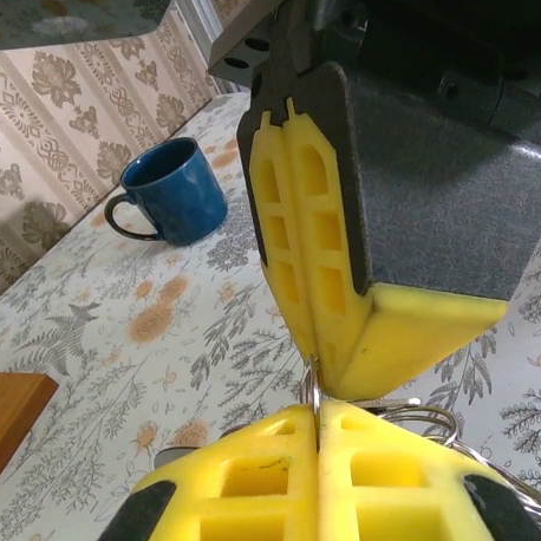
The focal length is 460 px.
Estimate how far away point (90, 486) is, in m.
0.316
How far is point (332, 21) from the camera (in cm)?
7.5
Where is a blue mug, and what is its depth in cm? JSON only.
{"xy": [169, 181], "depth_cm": 44.2}
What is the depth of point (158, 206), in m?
0.458
